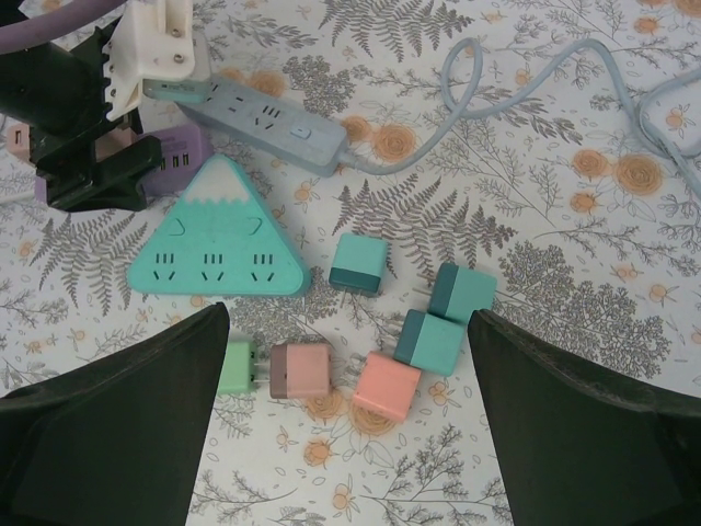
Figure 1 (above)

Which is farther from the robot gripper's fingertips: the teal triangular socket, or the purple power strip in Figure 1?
the purple power strip
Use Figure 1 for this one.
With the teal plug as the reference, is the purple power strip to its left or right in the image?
left
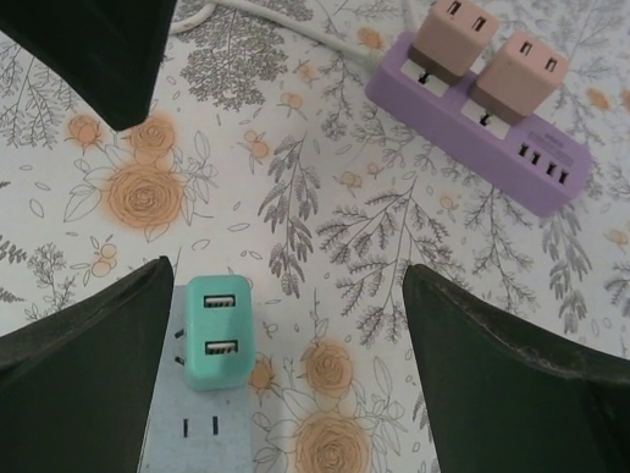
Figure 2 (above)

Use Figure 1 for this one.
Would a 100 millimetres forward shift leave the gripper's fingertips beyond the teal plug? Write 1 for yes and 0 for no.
1
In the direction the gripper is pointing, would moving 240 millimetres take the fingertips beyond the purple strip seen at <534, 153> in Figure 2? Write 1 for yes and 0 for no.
1
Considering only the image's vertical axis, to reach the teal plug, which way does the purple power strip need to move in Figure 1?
down
